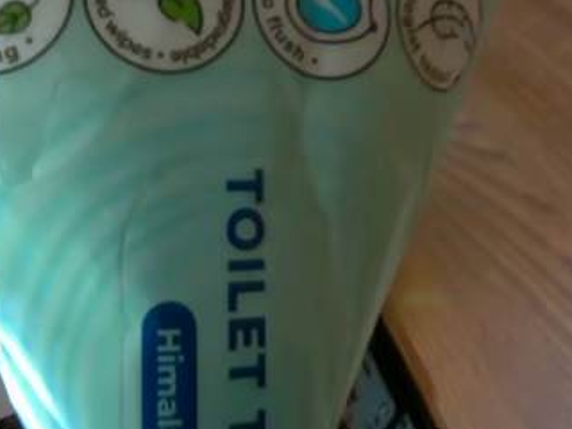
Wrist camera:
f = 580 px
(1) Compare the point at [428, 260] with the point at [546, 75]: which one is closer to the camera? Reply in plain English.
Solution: It looks like the point at [546, 75] is nearer.
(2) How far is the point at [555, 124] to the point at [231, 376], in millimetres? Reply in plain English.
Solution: Around 324 mm, point to point.
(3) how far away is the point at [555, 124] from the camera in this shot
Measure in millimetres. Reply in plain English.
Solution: I'd estimate 342 mm.
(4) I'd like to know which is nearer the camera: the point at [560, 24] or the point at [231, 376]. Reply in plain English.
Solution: It's the point at [231, 376].
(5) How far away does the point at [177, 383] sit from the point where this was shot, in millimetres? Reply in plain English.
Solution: Looks like 62 mm.
